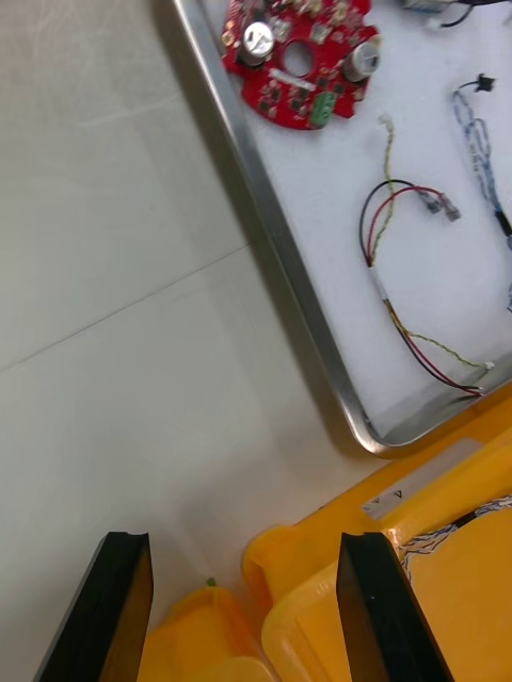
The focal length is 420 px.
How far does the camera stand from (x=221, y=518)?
272 mm

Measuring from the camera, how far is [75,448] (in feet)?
0.798

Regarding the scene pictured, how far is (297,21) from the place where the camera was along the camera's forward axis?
0.760 ft

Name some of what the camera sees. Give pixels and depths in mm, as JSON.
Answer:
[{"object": "table", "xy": [118, 268], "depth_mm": 237}, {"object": "metal tray", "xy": [286, 268], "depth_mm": 254}, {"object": "red circuit board", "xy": [302, 59], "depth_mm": 243}]

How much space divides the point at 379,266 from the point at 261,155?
107 mm

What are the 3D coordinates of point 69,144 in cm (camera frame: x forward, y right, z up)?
(22.1, -9.4, 10.4)

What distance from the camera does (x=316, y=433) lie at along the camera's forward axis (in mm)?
292

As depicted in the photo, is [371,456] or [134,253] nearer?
[134,253]

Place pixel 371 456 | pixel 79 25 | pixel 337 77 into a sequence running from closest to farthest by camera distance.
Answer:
1. pixel 79 25
2. pixel 337 77
3. pixel 371 456

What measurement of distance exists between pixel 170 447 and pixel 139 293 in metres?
0.095

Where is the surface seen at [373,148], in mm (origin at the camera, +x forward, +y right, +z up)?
(272, 83, 125)

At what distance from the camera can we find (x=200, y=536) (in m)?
0.269

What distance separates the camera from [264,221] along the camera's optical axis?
9.72 inches

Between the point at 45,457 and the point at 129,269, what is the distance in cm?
11.8

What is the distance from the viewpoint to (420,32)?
0.267 m

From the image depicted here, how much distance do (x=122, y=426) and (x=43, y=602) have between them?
0.383 feet

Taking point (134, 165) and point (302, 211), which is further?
point (302, 211)

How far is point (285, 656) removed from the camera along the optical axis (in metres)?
0.230
